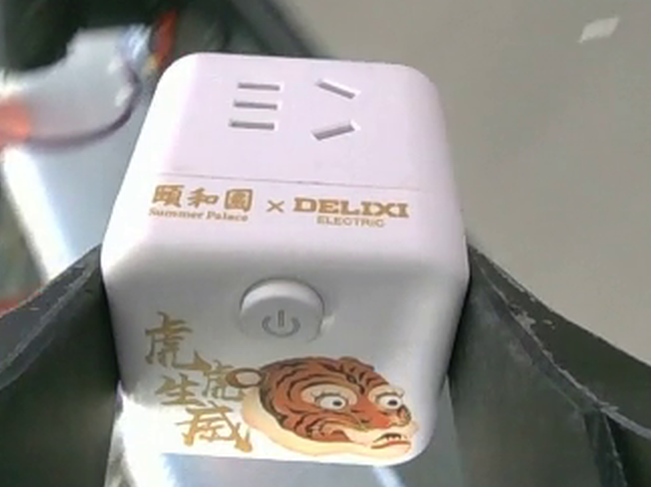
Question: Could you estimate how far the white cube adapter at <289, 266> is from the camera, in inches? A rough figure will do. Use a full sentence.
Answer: From the look of it, the white cube adapter at <289, 266> is 4 inches from the camera.

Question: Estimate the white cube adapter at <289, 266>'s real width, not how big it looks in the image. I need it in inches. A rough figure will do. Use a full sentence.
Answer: The width across the white cube adapter at <289, 266> works out to 2 inches.

